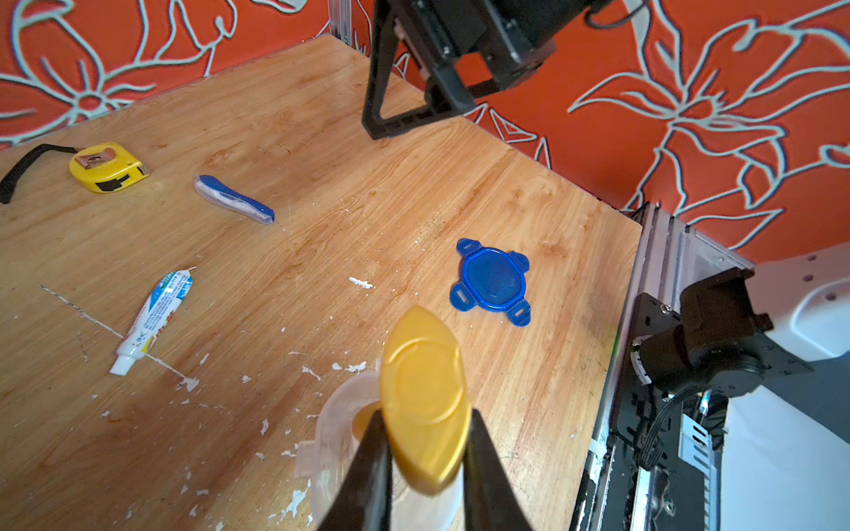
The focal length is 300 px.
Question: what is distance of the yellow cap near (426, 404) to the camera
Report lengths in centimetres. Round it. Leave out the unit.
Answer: 9

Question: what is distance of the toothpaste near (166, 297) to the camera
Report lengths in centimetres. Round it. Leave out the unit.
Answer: 34

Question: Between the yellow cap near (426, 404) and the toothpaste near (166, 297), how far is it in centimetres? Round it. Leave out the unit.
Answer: 39

